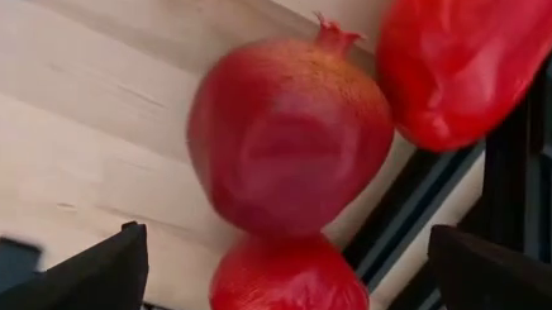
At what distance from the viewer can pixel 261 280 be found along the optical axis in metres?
0.18

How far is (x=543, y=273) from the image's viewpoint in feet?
0.25

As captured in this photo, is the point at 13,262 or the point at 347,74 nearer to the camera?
the point at 347,74

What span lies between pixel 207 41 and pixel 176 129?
0.05 metres

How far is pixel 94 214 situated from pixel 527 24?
0.717 ft

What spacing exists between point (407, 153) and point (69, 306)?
19.6cm

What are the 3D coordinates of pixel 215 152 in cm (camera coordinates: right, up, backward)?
(-2.3, 0.1, -15.7)

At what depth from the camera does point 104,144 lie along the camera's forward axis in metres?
0.21

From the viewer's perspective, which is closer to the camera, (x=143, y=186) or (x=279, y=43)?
(x=279, y=43)

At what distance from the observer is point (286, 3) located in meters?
0.19

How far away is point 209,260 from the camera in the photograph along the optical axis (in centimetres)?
24.5

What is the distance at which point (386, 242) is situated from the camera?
24.3 centimetres

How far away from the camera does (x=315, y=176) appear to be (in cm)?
15.2

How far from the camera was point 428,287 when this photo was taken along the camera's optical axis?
0.854 feet

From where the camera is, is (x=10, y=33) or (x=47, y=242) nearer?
(x=10, y=33)

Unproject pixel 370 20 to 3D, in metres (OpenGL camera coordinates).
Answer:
(0.043, 0.062, -0.194)

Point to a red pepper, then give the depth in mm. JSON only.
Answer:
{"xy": [489, 33], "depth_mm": 151}

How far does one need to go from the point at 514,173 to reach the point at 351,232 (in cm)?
10.5
